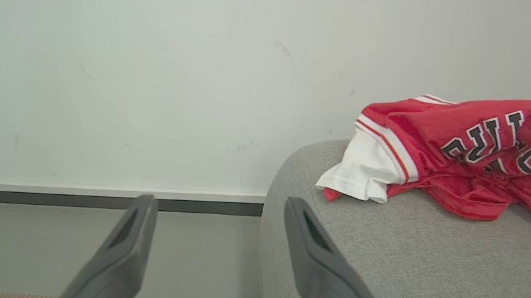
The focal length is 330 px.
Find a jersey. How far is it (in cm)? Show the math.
Location: (493, 154)
Endpoints: (462, 215), (474, 101)
Size in the image = sqrt((474 - 462)^2 + (215 - 101)^2) = 115 px
Real size: about 11.1 cm
Depth = focal length * real size / size in the image = 330 * 11.1 / 115 = 31.9 cm
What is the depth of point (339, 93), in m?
0.72
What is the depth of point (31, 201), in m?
0.90
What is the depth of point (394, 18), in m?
0.63
